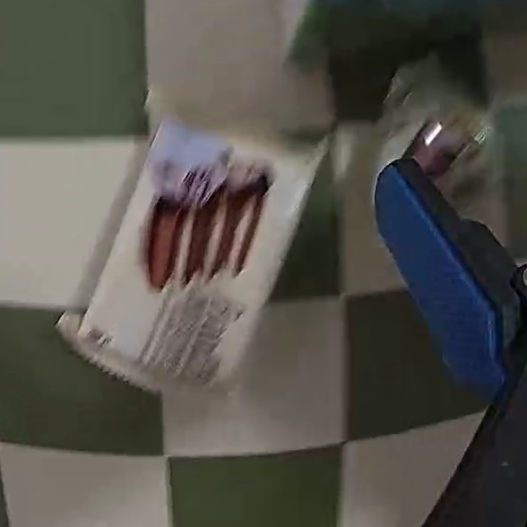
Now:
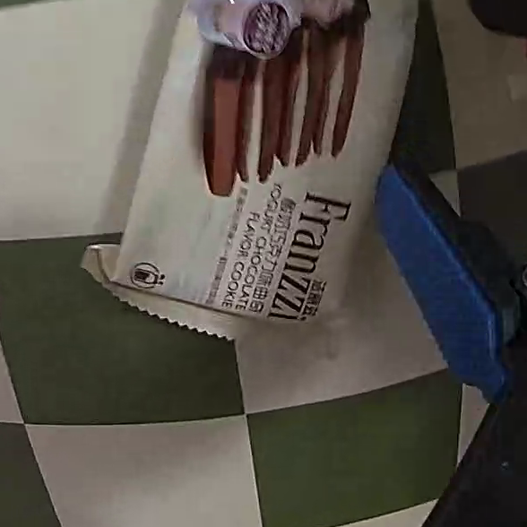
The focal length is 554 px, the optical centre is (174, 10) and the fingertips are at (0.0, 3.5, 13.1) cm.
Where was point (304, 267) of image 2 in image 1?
[207, 347]
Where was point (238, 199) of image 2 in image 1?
[167, 295]
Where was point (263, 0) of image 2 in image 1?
[198, 168]
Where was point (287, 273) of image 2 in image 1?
[195, 349]
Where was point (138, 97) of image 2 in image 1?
[111, 215]
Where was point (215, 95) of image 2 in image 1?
[159, 224]
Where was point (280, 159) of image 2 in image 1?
[199, 272]
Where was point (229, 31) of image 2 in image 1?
[171, 187]
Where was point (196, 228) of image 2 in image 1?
[137, 310]
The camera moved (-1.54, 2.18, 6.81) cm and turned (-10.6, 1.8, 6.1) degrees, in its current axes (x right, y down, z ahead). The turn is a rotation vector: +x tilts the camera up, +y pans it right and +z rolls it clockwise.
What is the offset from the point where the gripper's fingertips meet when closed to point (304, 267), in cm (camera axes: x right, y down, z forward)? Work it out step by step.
In image 1: (207, 347)
Lens distortion: large, but it mostly cancels out here
Without the rotation = (207, 347) rotated by (10.6, -1.8, -6.1) degrees = (215, 215)
Shift in x = 215 - 304 = -89 px
Pixels from centre = 215 - 174 = 41 px
Depth = (focal length * move right - pixels from centre * move ahead) / shift = (554 * (-1.54) - 41 * 6.81) / (-89) = (-853.16 - 279.21) / (-89) = -1132.37 / (-89) = 12.7 cm
Right of the camera ≈ 3.3 cm
Down from the camera ≈ 6.5 cm
Offset = (right, down, depth) - fingertips = (3.3, 6.5, 12.7) - (0.0, 3.5, 13.1) = (3.3, 3.0, -0.4) cm
Between the fingers? no
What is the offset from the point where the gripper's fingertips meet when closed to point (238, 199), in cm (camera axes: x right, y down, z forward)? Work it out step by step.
In image 1: (167, 295)
Lens distortion: large, but it mostly cancels out here
Without the rotation = (167, 295) rotated by (10.6, -1.8, -6.1) degrees = (174, 176)
Shift in x = 174 - 238 = -64 px
Pixels from centre = 174 - 174 = 0 px
Depth = (focal length * move right - pixels from centre * move ahead) / shift = (554 * (-1.54) - 0 * 6.81) / (-64) = (-853.16 - 0) / (-64) = -853.16 / (-64) = 13.3 cm
Right of the camera ≈ 1.6 cm
Down from the camera ≈ 4.8 cm
Offset = (right, down, depth) - fingertips = (1.6, 4.8, 13.3) - (0.0, 3.5, 13.1) = (1.6, 1.3, 0.2) cm
Between the fingers? maybe
